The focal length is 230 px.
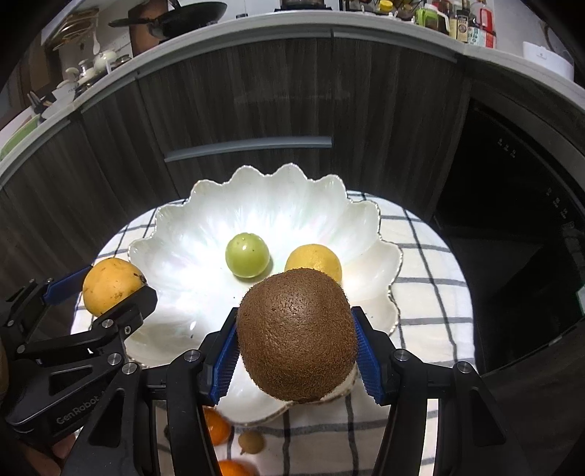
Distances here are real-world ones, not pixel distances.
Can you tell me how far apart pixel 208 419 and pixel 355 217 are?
0.808 feet

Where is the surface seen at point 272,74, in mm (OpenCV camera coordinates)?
(-62, -472, 463)

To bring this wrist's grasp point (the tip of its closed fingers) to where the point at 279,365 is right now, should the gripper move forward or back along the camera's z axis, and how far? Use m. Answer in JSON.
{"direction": "back", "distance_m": 0.049}

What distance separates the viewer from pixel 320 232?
27.4cm

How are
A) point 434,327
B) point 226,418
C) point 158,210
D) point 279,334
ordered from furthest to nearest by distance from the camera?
point 158,210, point 434,327, point 226,418, point 279,334

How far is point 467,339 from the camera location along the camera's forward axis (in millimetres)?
188

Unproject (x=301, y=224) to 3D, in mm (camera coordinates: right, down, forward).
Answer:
(6, -34, 288)

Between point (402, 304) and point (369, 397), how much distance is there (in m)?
0.108

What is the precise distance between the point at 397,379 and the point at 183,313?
23.3 centimetres

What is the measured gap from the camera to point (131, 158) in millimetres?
656

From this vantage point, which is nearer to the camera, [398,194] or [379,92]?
[379,92]

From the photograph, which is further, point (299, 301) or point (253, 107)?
point (253, 107)

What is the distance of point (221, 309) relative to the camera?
0.231 meters

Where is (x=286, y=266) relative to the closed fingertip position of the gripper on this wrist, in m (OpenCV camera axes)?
(-0.010, -0.022, 0.089)

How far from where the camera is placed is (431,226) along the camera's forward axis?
30.27 inches

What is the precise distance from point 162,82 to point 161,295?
2.144 ft

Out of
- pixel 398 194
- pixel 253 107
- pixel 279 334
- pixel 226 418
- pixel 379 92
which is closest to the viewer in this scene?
pixel 279 334

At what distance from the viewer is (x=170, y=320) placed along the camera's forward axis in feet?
0.703

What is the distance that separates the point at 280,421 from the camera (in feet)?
0.532

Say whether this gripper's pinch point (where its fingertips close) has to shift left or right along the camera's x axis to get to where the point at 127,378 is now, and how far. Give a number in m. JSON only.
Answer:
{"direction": "left", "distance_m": 0.060}

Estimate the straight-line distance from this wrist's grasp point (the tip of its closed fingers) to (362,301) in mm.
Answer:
100

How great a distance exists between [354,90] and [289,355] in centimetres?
64.3

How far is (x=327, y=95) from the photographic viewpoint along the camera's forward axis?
506 mm

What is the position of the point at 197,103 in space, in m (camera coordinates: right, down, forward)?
(-0.296, -0.446, 0.524)

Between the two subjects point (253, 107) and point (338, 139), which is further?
point (338, 139)

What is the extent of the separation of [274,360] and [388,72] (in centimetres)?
66.9

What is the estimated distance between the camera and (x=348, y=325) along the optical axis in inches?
3.56
